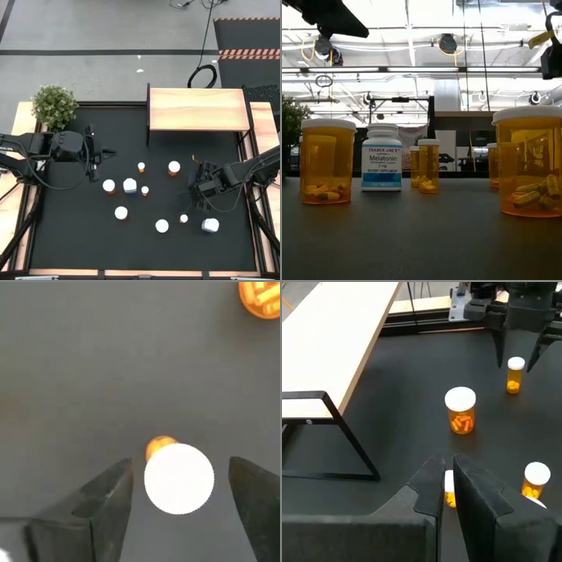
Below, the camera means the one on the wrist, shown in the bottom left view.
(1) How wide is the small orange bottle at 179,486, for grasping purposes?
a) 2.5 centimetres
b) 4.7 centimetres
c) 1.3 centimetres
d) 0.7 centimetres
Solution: a
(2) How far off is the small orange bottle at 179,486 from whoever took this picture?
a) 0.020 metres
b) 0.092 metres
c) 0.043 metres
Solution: b
